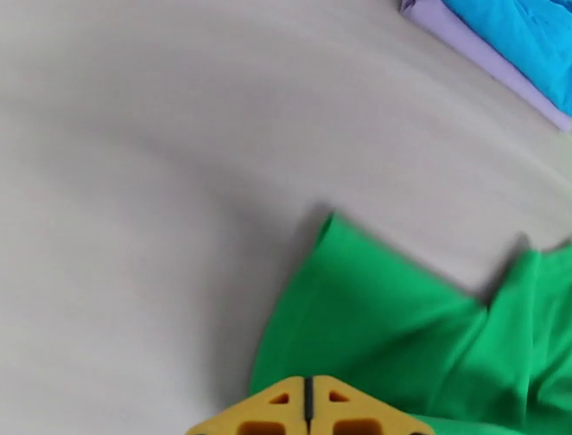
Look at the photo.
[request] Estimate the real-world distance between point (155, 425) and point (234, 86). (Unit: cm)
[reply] about 20.2 cm
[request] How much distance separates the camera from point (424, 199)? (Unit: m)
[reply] about 0.230 m
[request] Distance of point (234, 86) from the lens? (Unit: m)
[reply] about 0.193 m
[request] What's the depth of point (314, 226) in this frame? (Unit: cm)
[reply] about 20.7 cm
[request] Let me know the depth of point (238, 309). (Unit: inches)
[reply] about 7.6 in
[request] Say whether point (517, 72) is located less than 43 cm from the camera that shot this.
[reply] yes
